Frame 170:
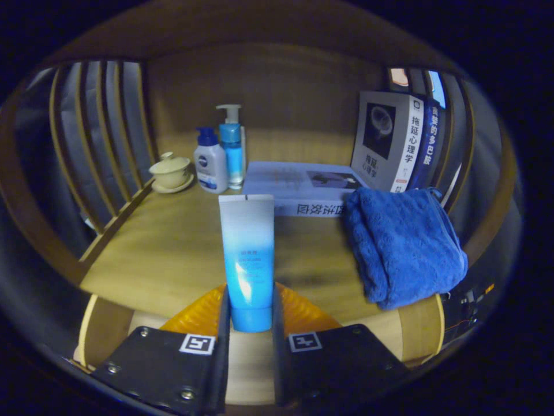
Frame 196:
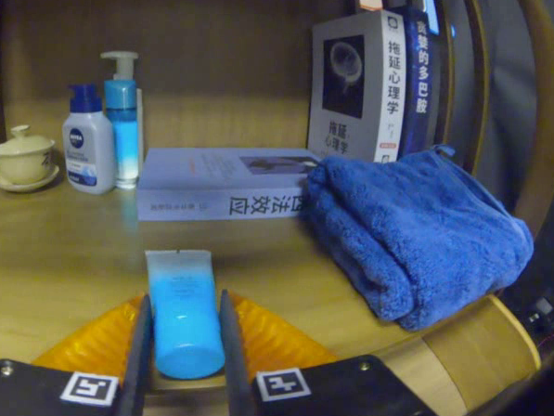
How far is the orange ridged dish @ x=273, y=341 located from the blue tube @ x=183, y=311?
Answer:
The actual distance between the orange ridged dish @ x=273, y=341 and the blue tube @ x=183, y=311 is close to 0.046 metres.
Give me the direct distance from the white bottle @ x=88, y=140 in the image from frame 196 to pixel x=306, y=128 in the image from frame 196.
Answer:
The distance from the white bottle @ x=88, y=140 in the image from frame 196 to pixel x=306, y=128 in the image from frame 196 is 0.320 metres.
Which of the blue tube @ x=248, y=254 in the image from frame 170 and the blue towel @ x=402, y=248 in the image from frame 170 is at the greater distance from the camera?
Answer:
Between the blue tube @ x=248, y=254 in the image from frame 170 and the blue towel @ x=402, y=248 in the image from frame 170, the greater distance from the camera belongs to the blue towel.
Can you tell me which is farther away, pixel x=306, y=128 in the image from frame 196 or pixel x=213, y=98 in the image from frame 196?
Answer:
Comparing how far pixel x=306, y=128 in the image from frame 196 and pixel x=213, y=98 in the image from frame 196 are from the camera, the farther is pixel x=306, y=128 in the image from frame 196.
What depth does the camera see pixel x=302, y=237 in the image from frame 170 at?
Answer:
The scene depth at pixel x=302, y=237 in the image from frame 170 is 0.258 metres.
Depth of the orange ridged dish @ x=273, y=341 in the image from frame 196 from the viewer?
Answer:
From the lens, the orange ridged dish @ x=273, y=341 in the image from frame 196 is about 0.110 metres away.
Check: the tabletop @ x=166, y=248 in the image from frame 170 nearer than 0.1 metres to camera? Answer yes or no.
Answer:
no
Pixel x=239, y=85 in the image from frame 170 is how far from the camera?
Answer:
The distance from the camera to pixel x=239, y=85 in the image from frame 170 is 0.294 metres.
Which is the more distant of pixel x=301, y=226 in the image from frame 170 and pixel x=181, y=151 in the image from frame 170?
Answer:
Of pixel x=301, y=226 in the image from frame 170 and pixel x=181, y=151 in the image from frame 170, the one farther from the camera is pixel x=181, y=151 in the image from frame 170.
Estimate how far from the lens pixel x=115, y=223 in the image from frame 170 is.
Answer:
Pixel x=115, y=223 in the image from frame 170 has a depth from the camera of 0.226 metres.
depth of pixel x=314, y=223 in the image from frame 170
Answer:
Pixel x=314, y=223 in the image from frame 170 has a depth from the camera of 0.285 metres.
